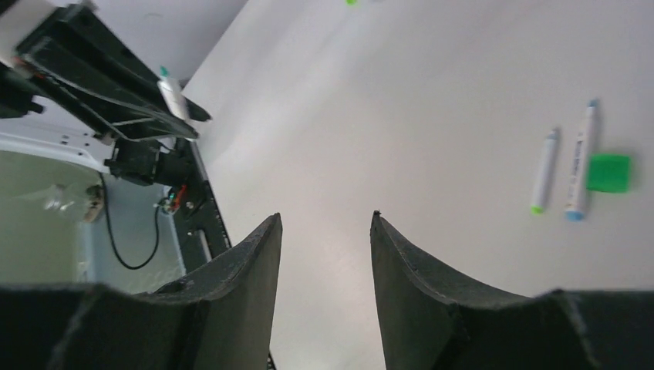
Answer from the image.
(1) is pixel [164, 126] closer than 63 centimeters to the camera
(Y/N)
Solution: Y.
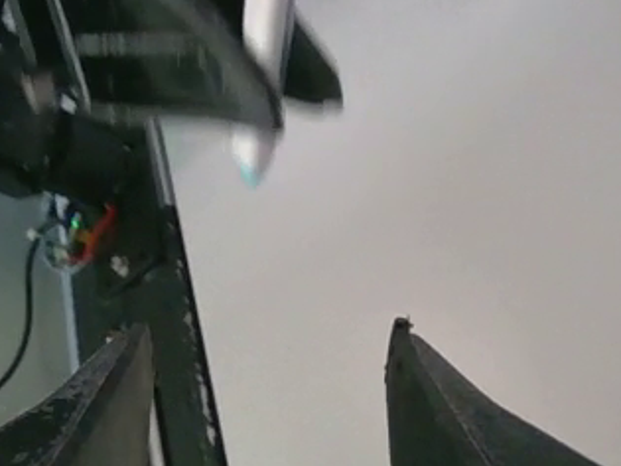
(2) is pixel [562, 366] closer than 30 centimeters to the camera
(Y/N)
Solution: N.
